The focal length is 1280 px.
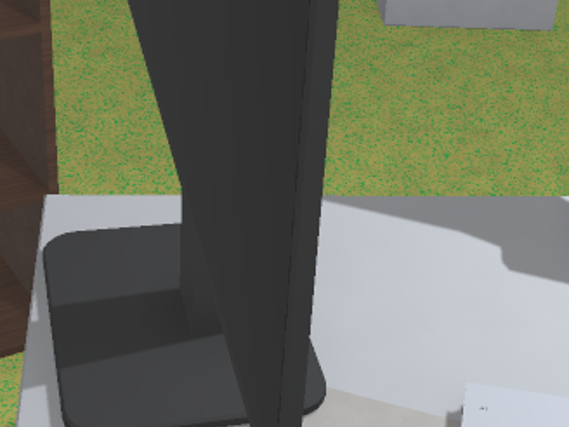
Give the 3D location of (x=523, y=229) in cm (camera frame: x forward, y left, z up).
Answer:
(103.6, -19.5, -1.4)

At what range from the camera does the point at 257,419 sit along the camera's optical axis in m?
0.616

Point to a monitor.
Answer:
[231, 117]

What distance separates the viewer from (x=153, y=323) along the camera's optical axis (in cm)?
89.7

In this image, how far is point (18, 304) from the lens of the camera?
2.357 m

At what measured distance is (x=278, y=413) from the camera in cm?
56.6

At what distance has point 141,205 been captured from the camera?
1.034 m

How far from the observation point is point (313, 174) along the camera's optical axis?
48.7 centimetres

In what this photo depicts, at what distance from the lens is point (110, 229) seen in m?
0.986

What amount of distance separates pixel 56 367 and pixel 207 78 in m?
0.267

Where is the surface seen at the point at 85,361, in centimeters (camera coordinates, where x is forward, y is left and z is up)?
(86.1, 12.9, -9.7)

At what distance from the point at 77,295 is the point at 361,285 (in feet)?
0.677

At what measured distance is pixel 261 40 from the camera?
0.542 m
